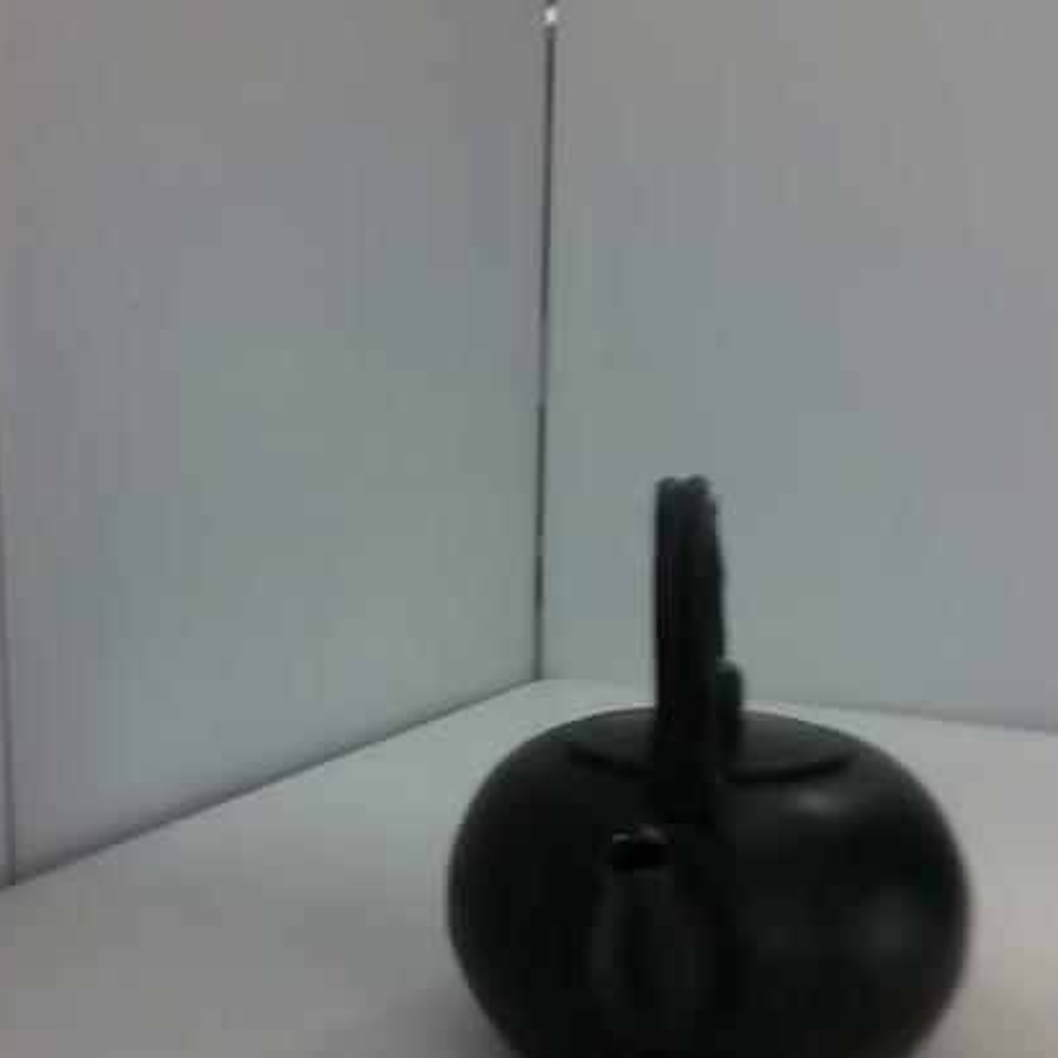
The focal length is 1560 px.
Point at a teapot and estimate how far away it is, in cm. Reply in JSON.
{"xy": [709, 899], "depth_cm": 36.6}
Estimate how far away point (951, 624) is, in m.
0.794
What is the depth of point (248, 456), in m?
0.680
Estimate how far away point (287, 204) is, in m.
0.681
